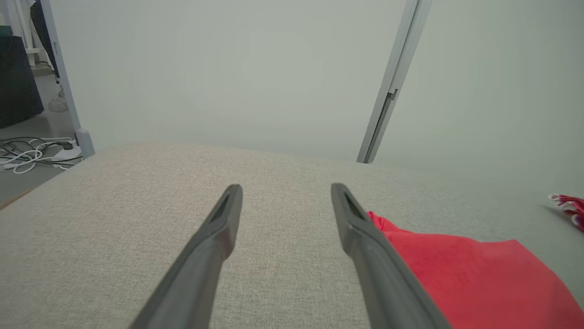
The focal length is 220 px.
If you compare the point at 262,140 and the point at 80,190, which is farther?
the point at 262,140

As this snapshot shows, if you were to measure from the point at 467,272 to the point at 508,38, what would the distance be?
2.484ft

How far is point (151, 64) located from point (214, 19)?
0.228m

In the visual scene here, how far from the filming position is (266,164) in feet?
1.410

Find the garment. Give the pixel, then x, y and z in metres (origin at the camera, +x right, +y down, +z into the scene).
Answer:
(474, 279), at (0.186, 0.122, 0.220)

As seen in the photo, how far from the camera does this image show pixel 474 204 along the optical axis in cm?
39.4

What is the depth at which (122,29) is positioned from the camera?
1.971 ft

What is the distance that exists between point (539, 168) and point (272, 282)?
1.105m

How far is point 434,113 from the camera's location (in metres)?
0.731

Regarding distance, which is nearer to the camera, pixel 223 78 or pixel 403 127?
pixel 223 78

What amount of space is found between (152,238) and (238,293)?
0.116 m

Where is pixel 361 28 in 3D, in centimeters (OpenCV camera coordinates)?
(19.5, -36.0, 61.7)

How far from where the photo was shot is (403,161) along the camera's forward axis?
816mm

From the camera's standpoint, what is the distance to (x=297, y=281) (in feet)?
0.713

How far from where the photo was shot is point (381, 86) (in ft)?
2.269

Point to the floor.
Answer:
[24, 183]

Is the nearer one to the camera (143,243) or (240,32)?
(143,243)

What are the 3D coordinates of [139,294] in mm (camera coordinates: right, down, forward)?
(-130, 117, 190)

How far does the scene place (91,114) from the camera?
715 millimetres
